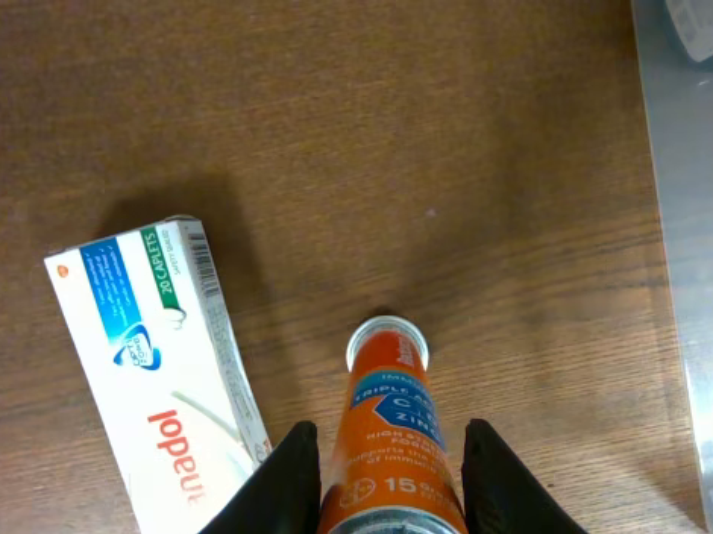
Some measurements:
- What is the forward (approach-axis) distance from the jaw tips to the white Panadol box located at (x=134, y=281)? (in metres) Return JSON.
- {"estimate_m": 0.089}
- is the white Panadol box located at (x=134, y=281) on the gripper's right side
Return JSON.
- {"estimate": false}
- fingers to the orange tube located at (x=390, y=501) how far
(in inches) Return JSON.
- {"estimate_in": 0.8}
